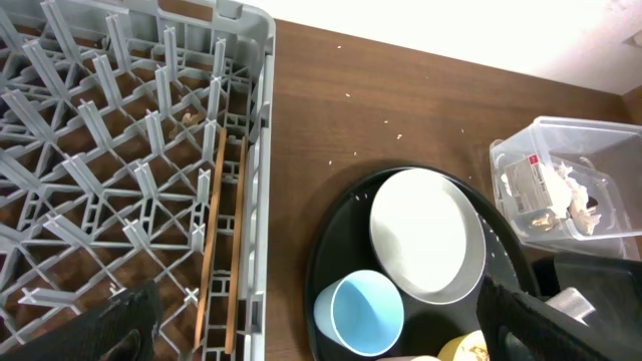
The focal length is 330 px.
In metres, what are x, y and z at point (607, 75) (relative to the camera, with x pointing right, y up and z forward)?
(0.680, 0.251, 0.769)

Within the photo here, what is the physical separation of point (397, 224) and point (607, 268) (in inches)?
16.34

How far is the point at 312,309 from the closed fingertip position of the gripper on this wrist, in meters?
0.295

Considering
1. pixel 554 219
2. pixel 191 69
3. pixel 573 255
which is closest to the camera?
pixel 191 69

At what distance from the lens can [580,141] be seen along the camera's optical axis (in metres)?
0.607

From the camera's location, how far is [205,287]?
328 millimetres

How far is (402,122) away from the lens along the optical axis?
0.543 metres

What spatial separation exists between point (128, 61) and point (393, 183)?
14.55 inches

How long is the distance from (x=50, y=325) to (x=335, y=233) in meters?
0.295

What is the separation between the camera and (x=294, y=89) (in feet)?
1.611

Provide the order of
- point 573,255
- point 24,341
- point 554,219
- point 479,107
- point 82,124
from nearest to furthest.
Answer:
point 24,341 < point 82,124 < point 554,219 < point 573,255 < point 479,107

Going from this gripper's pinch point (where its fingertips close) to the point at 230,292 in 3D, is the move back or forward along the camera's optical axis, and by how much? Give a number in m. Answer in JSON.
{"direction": "forward", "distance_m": 0.239}

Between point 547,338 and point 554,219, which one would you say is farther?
point 554,219

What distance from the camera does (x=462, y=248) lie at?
479mm

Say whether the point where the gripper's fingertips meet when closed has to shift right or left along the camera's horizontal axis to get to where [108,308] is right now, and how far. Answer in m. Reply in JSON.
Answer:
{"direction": "left", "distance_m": 0.048}

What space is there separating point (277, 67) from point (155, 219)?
0.282 meters

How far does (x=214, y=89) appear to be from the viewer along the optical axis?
0.361m

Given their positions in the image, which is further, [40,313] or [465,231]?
[465,231]

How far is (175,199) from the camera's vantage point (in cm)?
35.5

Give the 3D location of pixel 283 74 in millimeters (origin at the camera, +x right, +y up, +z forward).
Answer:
(-59, 162, 494)

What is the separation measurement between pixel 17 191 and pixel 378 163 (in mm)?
420

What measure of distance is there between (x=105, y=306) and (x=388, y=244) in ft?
1.292

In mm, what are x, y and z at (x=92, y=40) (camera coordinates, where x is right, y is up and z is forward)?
(-284, 174, 399)

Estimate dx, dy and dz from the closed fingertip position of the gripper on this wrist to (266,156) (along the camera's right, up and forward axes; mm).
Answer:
(-53, 57, 223)

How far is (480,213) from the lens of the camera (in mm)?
511

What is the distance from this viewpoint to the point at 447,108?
596mm

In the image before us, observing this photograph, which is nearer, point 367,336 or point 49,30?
point 367,336
